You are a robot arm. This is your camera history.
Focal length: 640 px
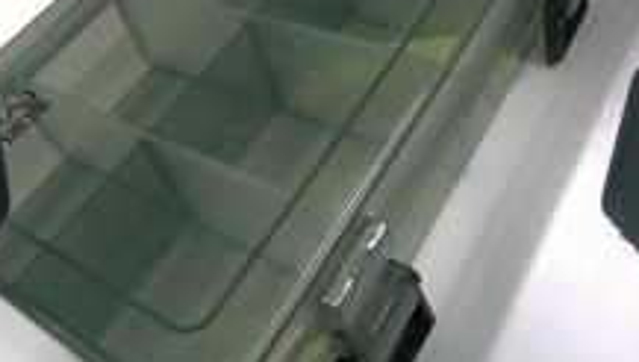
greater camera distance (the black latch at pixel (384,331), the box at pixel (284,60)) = The box.
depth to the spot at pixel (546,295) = 0.162m.
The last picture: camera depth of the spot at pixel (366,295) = 0.132m.
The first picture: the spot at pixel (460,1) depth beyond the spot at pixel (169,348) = 0.041m.
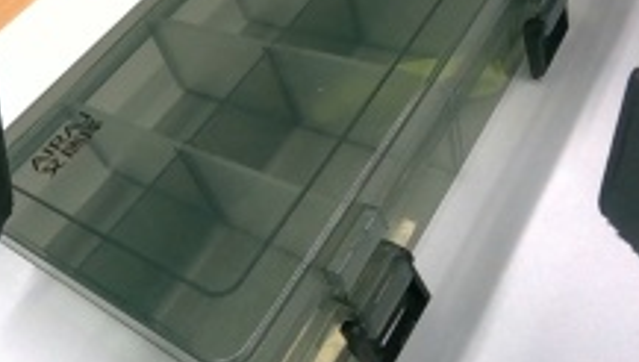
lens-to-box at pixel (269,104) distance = 0.222m.
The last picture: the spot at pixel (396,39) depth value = 0.246m.
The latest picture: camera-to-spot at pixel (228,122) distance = 0.207m.
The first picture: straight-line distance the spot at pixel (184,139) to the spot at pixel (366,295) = 0.071m.
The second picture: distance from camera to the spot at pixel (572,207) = 0.197m.
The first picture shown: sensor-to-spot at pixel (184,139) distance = 0.174m.
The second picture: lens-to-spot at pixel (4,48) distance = 0.340m.
